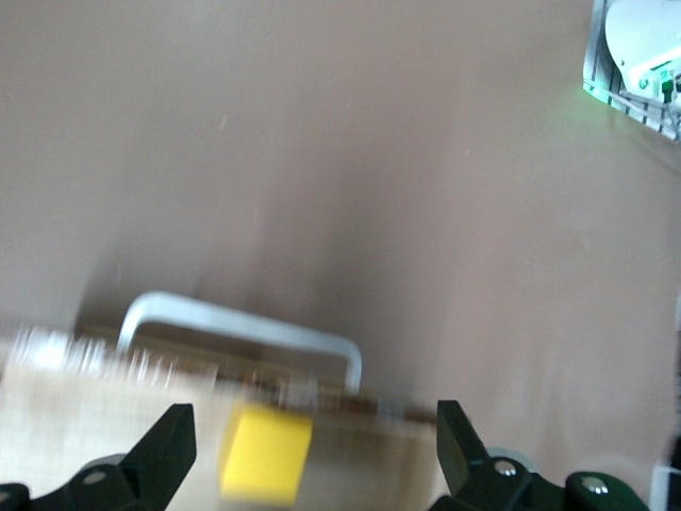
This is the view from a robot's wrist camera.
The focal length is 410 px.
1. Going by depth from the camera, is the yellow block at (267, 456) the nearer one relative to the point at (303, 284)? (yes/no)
yes
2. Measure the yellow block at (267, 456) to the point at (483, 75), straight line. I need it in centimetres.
52.3
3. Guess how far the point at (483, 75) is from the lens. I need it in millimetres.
548
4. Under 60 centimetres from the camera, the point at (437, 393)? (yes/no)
yes
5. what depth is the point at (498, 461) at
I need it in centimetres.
10.9
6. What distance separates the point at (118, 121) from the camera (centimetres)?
39.8
